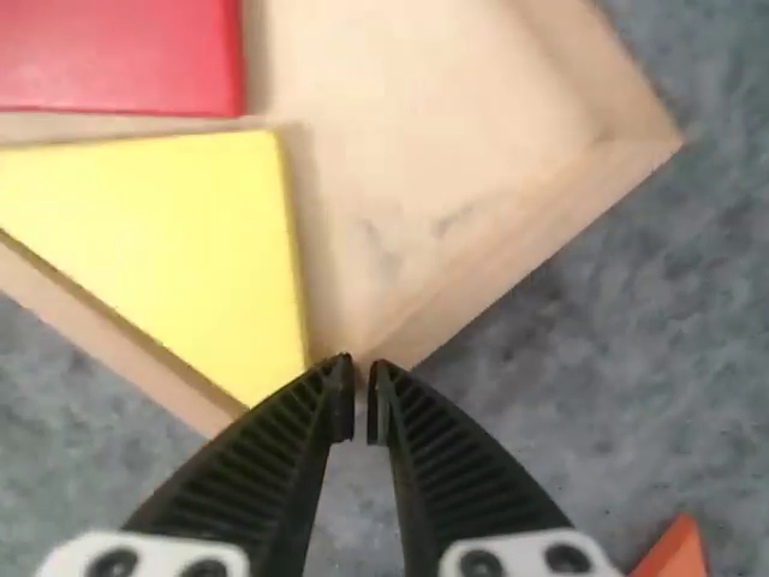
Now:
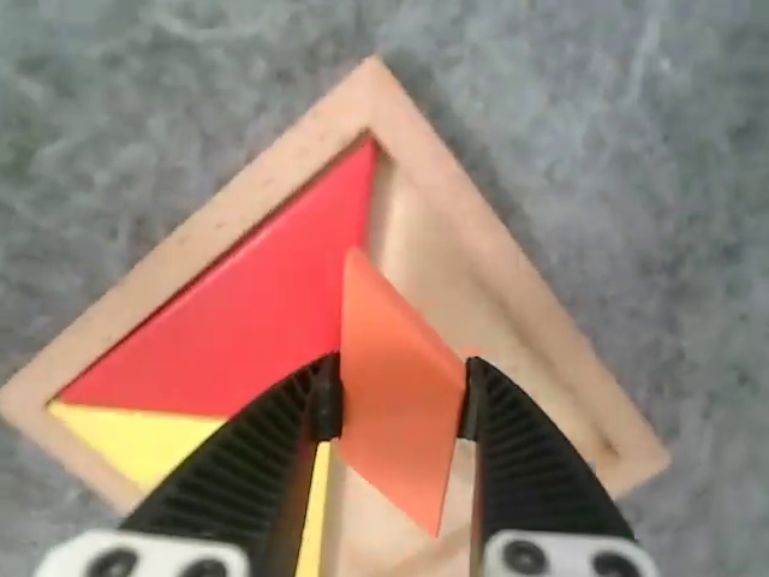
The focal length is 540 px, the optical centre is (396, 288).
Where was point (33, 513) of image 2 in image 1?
out of view
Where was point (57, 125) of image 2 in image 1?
out of view
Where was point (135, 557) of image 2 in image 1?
on the gripper
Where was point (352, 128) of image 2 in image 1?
out of view
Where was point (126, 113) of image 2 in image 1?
out of view
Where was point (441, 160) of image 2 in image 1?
out of view
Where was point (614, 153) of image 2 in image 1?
out of view
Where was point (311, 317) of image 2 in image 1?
out of view
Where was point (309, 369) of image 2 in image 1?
on the gripper
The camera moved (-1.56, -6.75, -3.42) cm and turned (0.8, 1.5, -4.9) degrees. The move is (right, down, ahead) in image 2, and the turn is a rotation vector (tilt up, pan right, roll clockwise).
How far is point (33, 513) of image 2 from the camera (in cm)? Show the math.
Same point in image 1: out of view, so can't triangulate
Depth by eye ≈ 15.5 cm
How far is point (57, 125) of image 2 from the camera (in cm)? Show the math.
Same point in image 1: out of view, so can't triangulate
Depth by eye ≈ 11.9 cm
